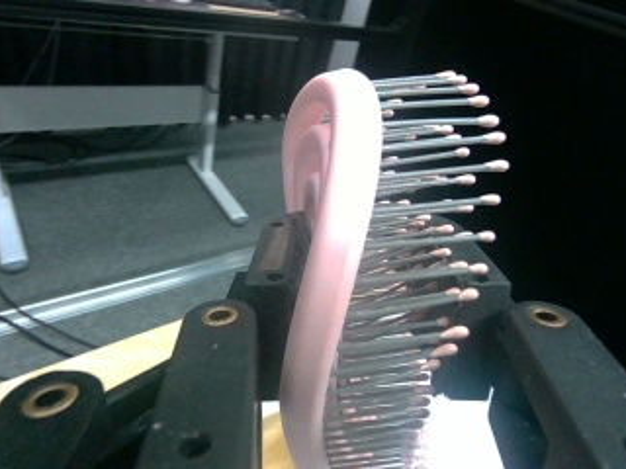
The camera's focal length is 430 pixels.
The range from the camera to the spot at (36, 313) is 1.1 m.
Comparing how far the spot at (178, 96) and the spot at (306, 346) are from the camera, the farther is the spot at (178, 96).
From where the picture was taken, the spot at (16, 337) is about 1.1 m away.
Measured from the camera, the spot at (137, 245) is 1.4 m away.
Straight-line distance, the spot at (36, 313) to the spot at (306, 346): 1.3 m.
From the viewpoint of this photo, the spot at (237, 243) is 1.6 m away.
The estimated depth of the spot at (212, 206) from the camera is 1.7 m.
